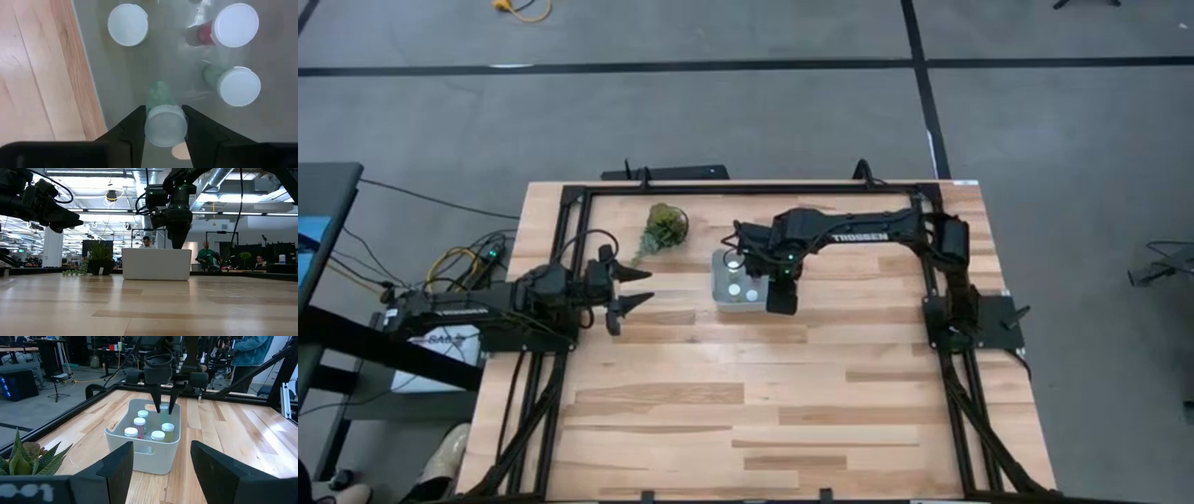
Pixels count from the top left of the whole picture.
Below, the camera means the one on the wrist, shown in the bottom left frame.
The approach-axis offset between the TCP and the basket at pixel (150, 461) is 14.5 cm.
